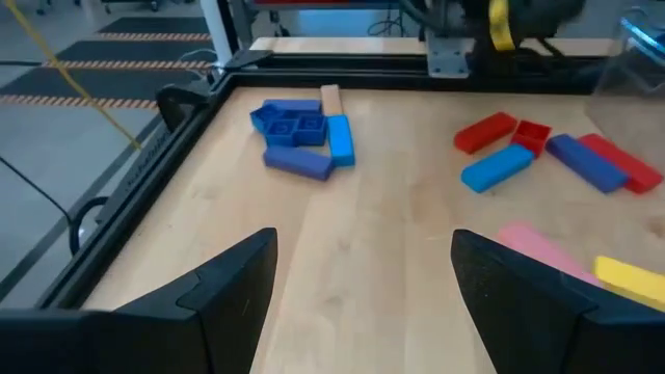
[request] How far past the fingertips, in the pointing direction, is the yellow brick at (636, 284)?
[reply] 10.4 cm
[request] How far past the fingertips, in the pointing direction, is the small blue cube brick at (313, 124)?
[reply] 29.8 cm
[request] wrist cam says up or down from the gripper's centerline for the yellow brick at (636, 284)?
[reply] down
[request] Measure the sideways offset of the small blue cube brick at (313, 124) from the jaws.
[reply] left 3.7 cm
[request] Sideways move to line up with the yellow brick at (636, 284), please.
[reply] right 20.3 cm
